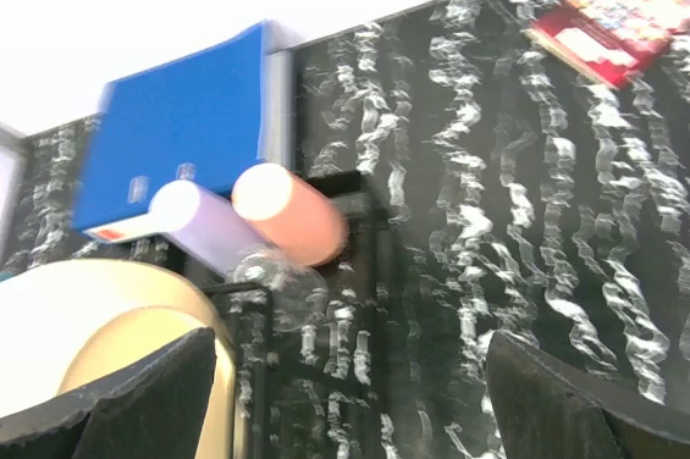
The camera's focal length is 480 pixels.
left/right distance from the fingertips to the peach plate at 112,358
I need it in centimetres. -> left: 12.0 cm
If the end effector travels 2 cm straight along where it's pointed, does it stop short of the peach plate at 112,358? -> yep
